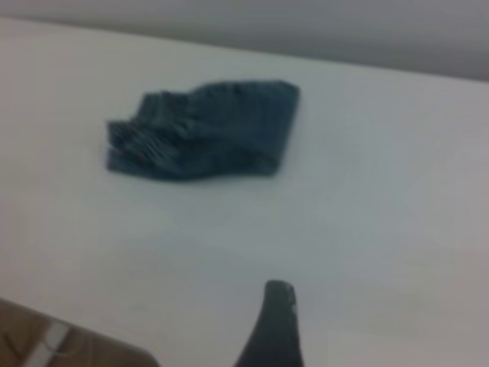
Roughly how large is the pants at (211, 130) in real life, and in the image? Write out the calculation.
True size ~ 28.3 cm
Edge pixels: (108, 137), (291, 126)
Size in pixels = sqrt((291 - 108)**2 + (137 - 126)**2) = 183 px
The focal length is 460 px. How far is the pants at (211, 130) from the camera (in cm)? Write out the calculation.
Depth = focal length * true size / size in pixels = 460 * 28.3 / 183 = 71.1 cm
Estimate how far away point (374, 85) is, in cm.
75.9
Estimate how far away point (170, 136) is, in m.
0.698
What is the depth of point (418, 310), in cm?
51.7
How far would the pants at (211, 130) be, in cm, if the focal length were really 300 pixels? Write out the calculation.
Depth = focal length * true size / size in pixels = 300 * 28.3 / 183 = 46.4 cm
